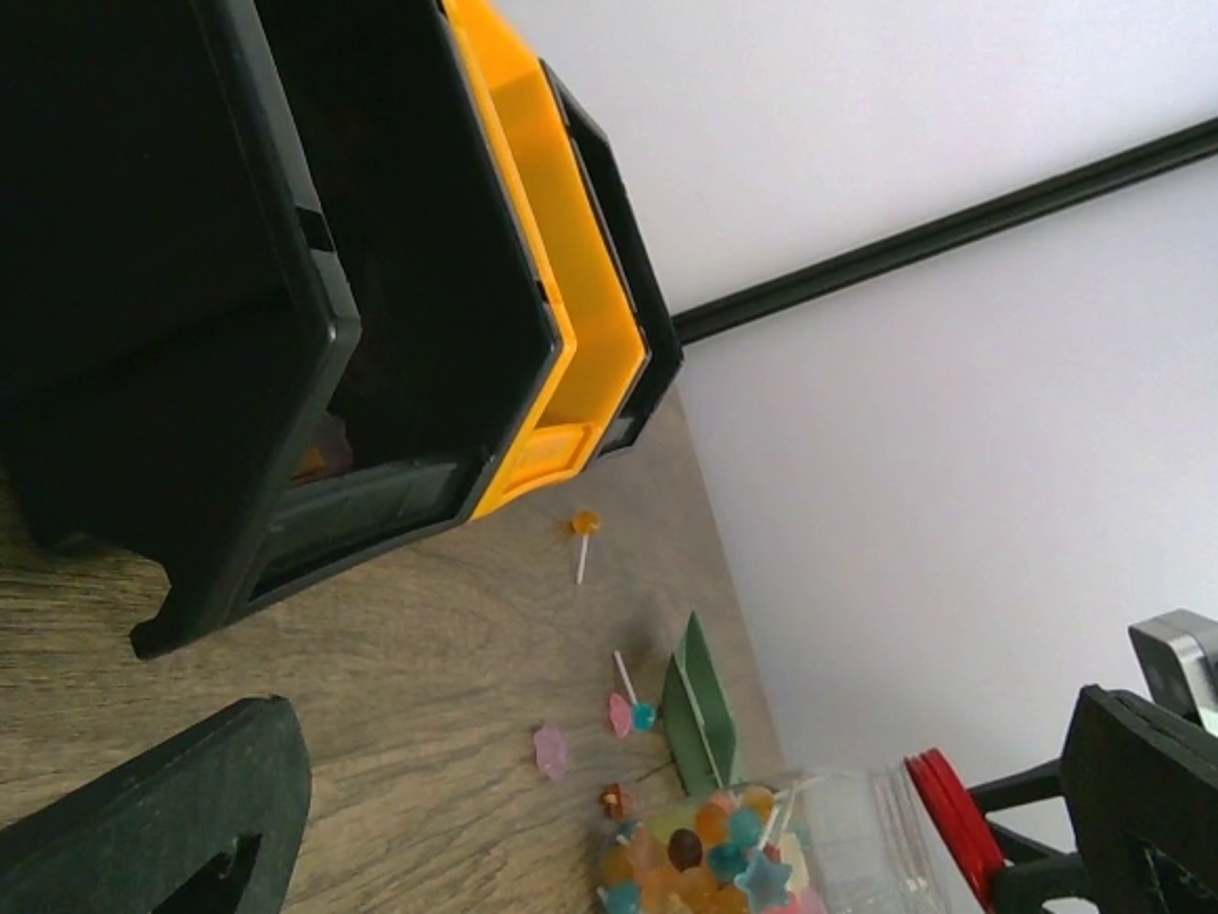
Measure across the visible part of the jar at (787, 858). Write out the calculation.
Physical span ≈ 12.8 cm
Opposite edges: (599, 868), (927, 851)
Apparent span = sqrt((927 - 599)^2 + (868 - 851)^2) = 328 px
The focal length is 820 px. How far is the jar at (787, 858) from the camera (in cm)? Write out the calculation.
Distance from the camera = focal length * physical span / apparent span = 820 * 12.8 / 328 = 32.0 cm
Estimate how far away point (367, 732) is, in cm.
22.4
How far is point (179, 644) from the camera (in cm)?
13.5
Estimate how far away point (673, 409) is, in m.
0.84
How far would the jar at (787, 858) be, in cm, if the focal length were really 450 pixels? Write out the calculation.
Distance from the camera = focal length * physical span / apparent span = 450 * 12.8 / 328 = 17.6 cm
